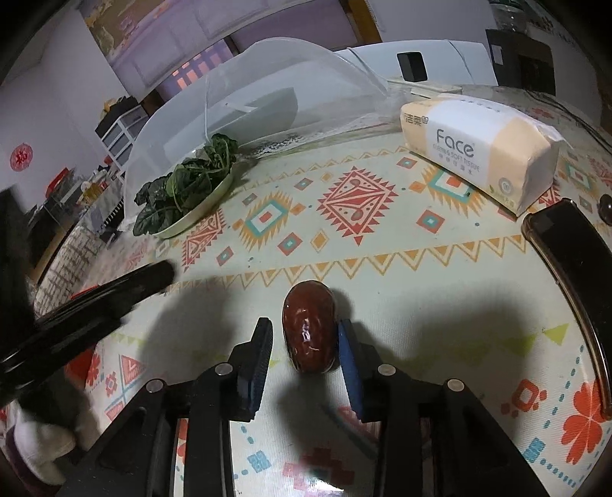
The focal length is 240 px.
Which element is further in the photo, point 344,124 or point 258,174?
point 258,174

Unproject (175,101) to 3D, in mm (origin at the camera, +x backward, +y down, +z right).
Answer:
(-378, -368, -287)

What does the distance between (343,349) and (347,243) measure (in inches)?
3.50

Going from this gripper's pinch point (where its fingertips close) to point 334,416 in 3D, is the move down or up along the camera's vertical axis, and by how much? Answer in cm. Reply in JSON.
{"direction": "down", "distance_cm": 4.2}

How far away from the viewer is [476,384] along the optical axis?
0.080 meters

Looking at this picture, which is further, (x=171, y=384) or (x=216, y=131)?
(x=216, y=131)

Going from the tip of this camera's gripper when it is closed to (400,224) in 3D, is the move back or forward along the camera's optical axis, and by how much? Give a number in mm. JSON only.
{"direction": "forward", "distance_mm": 33}

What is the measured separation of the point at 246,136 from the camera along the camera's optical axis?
12.14 inches

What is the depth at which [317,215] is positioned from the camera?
20.5cm

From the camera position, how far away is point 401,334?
116 millimetres

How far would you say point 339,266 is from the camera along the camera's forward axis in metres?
0.161

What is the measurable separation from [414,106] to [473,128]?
0.232 feet

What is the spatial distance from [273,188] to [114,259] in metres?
0.417

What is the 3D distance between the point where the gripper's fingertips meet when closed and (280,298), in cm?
4.0

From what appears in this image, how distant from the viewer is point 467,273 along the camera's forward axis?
0.118 meters

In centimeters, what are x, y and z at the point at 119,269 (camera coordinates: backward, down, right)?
(-34.8, 1.1, -34.7)

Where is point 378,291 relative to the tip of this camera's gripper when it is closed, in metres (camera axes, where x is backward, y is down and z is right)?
(-0.008, -0.019, 0.045)

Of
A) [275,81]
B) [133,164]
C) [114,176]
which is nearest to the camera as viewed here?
[275,81]

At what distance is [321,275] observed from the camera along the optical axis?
6.38 inches

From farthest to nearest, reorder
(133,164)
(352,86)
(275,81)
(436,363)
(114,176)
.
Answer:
(114,176) > (133,164) > (275,81) > (352,86) > (436,363)

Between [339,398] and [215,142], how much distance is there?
0.343m

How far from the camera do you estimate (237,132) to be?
0.299 metres

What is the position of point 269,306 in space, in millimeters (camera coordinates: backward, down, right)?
(-163, 30, -23)

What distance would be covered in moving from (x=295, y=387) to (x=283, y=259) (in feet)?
0.328

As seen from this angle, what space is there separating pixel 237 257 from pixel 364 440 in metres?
0.179

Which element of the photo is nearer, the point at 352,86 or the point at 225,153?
the point at 352,86

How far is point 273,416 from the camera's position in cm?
11.2
